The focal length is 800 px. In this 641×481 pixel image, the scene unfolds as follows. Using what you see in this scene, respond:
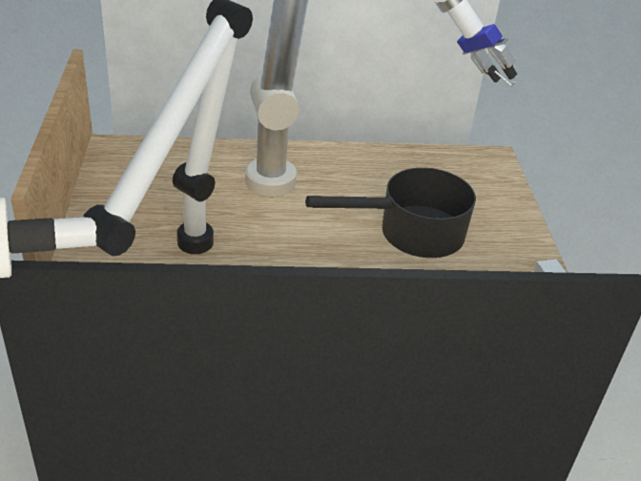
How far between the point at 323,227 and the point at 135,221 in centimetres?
36.9

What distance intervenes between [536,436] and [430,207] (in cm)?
49.2

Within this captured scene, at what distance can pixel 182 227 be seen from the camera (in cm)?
149.5

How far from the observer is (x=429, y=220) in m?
1.477

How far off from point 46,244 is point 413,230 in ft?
2.301

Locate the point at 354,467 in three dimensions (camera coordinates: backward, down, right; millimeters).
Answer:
(-1488, 420, 63)

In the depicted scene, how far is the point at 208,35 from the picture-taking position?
1257 millimetres

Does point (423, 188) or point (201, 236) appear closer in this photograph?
point (201, 236)

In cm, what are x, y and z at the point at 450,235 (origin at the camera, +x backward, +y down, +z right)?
(-150.8, -1.0, 24.3)

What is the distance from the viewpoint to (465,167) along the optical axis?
1791 mm

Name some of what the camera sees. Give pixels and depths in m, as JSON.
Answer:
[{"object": "pot", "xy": [420, 199], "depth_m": 1.649}]

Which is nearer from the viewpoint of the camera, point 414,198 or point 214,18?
point 214,18

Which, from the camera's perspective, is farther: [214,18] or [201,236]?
[201,236]

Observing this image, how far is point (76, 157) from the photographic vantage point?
1641 millimetres

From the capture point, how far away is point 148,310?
1.211 meters

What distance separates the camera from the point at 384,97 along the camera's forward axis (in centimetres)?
218.3

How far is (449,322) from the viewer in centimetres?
126.1

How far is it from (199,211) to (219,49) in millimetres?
319
